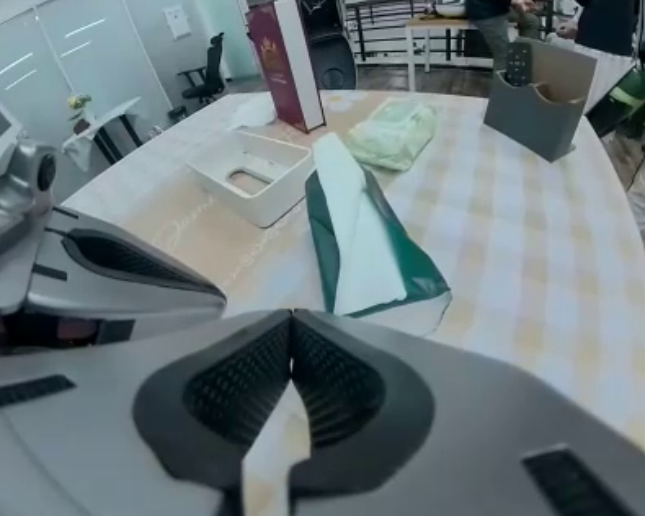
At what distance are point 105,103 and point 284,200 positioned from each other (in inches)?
138.62

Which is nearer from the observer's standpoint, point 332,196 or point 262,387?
point 262,387

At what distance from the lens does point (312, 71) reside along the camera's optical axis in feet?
1.26

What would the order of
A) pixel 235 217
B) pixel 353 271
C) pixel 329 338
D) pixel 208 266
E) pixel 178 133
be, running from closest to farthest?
pixel 329 338 < pixel 353 271 < pixel 208 266 < pixel 235 217 < pixel 178 133

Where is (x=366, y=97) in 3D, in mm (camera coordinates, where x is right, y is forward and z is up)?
(123, 543, 404)

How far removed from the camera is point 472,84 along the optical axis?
6.635 feet

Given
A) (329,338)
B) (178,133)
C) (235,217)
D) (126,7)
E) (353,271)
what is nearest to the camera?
(329,338)

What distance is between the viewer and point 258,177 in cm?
40.0

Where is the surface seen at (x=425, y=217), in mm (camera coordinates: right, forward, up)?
(127, 294, 45)

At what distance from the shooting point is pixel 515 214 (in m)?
0.27

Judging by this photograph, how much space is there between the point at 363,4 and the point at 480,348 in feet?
13.71

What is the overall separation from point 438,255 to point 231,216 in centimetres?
28.7

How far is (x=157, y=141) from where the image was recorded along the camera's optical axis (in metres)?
0.65

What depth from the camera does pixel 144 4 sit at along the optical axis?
1595 mm

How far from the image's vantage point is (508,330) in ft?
0.67

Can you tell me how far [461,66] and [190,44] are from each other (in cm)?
385.3

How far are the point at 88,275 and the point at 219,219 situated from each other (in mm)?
295

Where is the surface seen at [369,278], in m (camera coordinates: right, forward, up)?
(0.030, 0.163, -0.014)

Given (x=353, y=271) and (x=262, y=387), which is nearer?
(x=262, y=387)

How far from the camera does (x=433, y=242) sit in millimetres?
272

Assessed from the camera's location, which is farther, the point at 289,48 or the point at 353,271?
the point at 289,48

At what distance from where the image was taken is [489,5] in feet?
3.33

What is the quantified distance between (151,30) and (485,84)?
424.2cm
